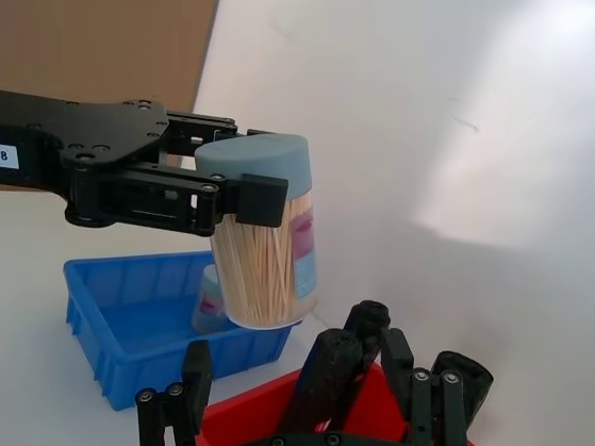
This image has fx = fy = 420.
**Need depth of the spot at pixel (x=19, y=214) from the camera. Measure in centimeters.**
~66.4cm

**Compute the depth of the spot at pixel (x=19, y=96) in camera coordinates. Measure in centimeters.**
~18.0cm

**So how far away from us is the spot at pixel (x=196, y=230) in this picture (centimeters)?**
~15.1cm

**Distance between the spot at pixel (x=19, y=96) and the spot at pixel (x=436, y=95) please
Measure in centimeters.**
~46.6cm

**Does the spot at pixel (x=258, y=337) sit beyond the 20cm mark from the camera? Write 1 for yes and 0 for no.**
1

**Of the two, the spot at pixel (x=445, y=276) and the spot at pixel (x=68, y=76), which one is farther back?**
the spot at pixel (x=68, y=76)

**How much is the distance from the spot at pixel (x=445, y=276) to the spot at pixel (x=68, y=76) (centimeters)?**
~68.7cm

